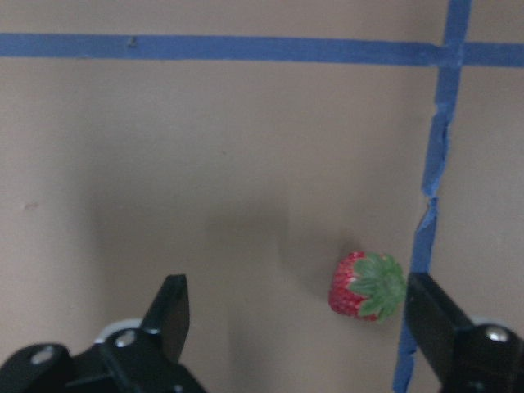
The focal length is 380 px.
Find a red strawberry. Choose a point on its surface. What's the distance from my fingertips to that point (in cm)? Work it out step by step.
Where the fingertips would meet: at (296, 287), depth ≈ 15.9 cm
Red strawberry: at (368, 286), depth ≈ 16.1 cm
Ahead = object depth − fingertip depth = 16.1 − 15.9 = 0.2 cm
Right of the fingertips ≈ 3.1 cm
Down from the fingertips ≈ 0.0 cm
Straight-line distance = √(ahead² + right² + down²) = √(0.2² + 3.1² + 0.0²) = 3.1 cm
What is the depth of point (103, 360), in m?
0.10
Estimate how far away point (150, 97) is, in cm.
16.8
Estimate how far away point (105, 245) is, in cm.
18.3
